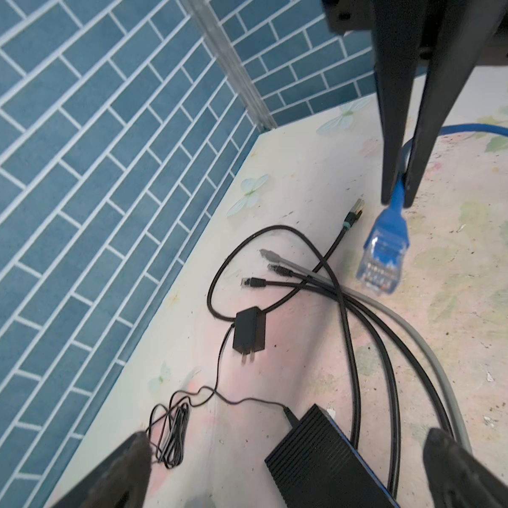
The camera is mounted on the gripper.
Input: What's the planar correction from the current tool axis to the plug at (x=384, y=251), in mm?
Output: right by 34 / up by 53
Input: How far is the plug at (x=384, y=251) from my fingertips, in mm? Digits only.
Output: 68
